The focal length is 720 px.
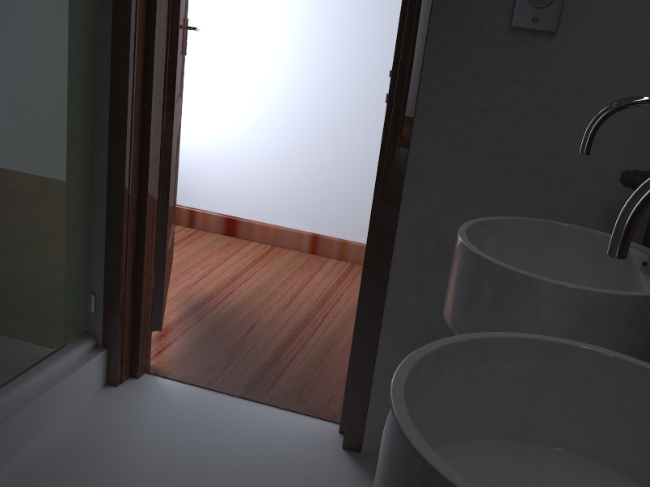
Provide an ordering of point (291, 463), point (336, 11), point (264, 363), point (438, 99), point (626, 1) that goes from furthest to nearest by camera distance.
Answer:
point (336, 11) → point (264, 363) → point (291, 463) → point (438, 99) → point (626, 1)

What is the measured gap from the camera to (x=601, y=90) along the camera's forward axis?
1.66 m

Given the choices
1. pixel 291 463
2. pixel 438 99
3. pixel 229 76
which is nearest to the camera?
pixel 438 99

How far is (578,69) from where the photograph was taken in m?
1.66

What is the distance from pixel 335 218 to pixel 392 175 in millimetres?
1785

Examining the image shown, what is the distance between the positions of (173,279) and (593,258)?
2104mm

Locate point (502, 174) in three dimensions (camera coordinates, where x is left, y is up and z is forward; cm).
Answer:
(-45, 17, 178)

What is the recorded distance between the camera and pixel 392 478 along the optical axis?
2.33ft

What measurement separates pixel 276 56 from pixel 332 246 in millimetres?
987

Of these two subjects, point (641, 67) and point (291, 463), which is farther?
point (291, 463)

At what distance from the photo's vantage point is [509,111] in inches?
68.3

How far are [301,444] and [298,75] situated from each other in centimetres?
197

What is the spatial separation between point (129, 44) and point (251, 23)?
5.30 ft

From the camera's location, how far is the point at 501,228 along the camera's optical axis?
58.8 inches

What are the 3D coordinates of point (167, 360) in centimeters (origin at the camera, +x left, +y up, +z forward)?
(54, -40, 250)

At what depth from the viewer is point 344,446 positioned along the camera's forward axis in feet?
7.00

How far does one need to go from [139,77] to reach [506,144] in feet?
3.43

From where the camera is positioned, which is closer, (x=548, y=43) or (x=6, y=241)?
(x=548, y=43)

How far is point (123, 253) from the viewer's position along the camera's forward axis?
2.18 m

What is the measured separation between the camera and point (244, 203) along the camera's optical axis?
12.4ft

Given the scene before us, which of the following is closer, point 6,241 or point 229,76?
point 6,241

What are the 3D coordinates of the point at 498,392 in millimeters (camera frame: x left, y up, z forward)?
(-231, -199, 949)

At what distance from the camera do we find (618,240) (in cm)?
68
